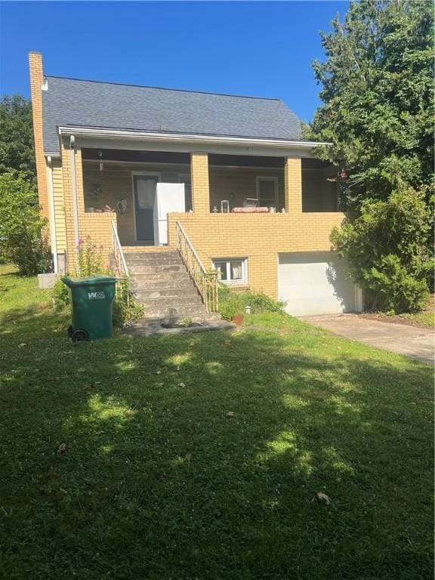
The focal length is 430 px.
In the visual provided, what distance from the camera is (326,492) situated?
285 centimetres

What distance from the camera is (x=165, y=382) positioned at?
4.82 m

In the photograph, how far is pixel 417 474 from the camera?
3.14 m

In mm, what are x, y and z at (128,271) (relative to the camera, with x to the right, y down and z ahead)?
(-1789, -370, 8664)

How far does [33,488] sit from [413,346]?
7.13 metres

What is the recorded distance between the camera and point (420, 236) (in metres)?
10.9

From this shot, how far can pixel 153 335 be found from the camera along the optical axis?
7.23 metres

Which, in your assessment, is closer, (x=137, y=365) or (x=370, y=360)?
(x=137, y=365)

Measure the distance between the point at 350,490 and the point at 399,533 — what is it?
41 cm

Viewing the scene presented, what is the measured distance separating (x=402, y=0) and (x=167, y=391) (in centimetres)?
1584

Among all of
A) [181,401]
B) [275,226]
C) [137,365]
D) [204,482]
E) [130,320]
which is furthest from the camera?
[275,226]

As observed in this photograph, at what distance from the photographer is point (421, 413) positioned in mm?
4348

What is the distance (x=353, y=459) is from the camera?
3.27 metres

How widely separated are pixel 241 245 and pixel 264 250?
714 mm

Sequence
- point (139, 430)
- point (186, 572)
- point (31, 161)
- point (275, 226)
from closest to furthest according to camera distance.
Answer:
point (186, 572) < point (139, 430) < point (275, 226) < point (31, 161)

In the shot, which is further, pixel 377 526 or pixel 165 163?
pixel 165 163

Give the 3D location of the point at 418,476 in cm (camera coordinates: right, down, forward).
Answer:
(144, 134, 312)

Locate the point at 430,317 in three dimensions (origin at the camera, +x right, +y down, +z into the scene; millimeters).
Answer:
(5249, 681, 10703)

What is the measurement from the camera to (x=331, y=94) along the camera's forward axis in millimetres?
16578

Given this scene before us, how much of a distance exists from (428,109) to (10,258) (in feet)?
44.1

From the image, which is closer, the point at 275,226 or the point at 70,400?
the point at 70,400

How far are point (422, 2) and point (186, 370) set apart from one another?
1306cm

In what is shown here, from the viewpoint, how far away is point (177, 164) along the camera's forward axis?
44.5 ft
